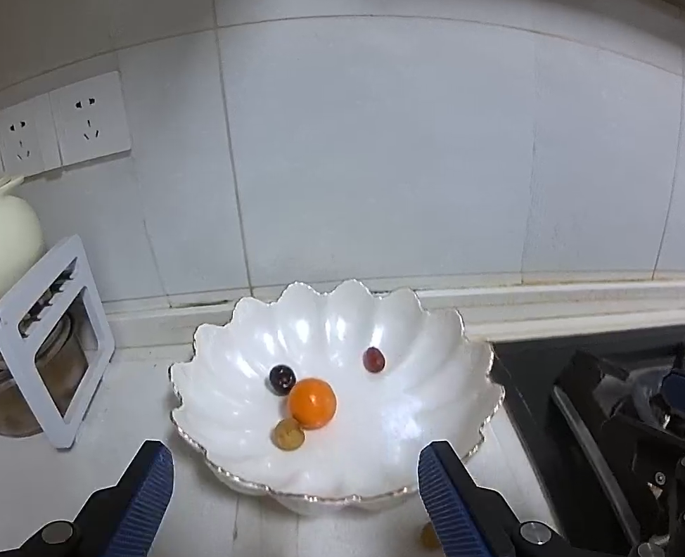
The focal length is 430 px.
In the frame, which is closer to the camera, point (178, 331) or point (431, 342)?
point (431, 342)

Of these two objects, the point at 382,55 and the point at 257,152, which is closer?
the point at 382,55

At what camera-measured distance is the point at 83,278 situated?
1.372 feet

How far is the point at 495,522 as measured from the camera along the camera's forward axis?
76mm

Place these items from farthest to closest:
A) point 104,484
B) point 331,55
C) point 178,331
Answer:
point 178,331 > point 331,55 > point 104,484

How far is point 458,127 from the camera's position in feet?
1.43

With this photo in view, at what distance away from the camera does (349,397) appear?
413 mm

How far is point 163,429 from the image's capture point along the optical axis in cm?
37.9

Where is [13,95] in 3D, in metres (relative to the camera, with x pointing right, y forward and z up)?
(-0.357, 0.352, 0.224)

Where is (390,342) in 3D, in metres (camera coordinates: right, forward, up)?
(0.053, 0.462, -0.069)

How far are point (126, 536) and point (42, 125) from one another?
0.47m

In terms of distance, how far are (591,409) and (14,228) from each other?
0.57 meters

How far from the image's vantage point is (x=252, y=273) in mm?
495

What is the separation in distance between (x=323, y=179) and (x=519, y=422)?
12.40 inches

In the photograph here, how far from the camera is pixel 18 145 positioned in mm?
377

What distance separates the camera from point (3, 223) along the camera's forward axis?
0.32 metres

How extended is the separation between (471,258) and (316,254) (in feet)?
0.61

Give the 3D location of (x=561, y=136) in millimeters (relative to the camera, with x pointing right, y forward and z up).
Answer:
(260, 445, 173)

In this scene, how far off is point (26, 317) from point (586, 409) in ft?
1.74

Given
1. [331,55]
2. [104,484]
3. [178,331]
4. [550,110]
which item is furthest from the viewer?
[178,331]

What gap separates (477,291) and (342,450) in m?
0.27

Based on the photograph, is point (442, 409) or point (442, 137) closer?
point (442, 409)

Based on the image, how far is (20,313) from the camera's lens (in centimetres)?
29.0
